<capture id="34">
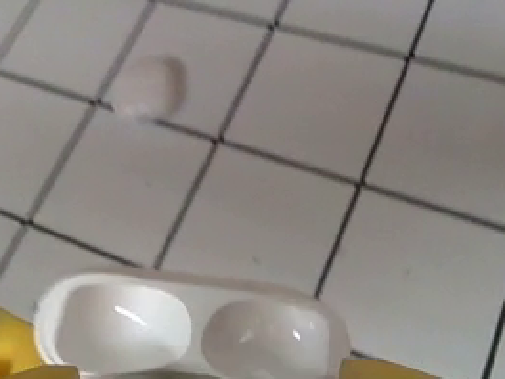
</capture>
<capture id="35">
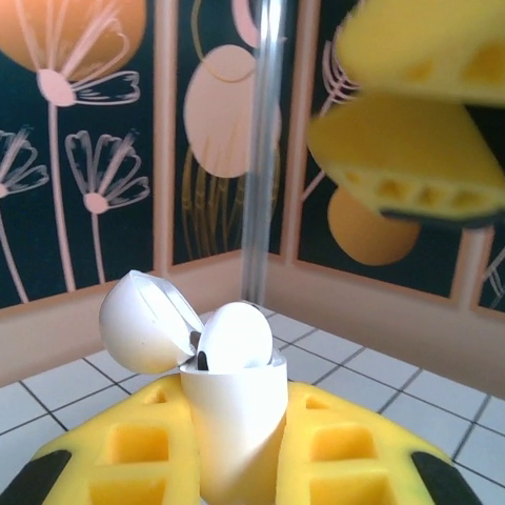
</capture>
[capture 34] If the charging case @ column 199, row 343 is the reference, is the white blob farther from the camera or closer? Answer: farther
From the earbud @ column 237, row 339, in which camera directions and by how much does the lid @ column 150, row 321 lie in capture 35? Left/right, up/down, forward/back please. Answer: left by 0.6 in; up by 0.2 in; back by 0.2 in
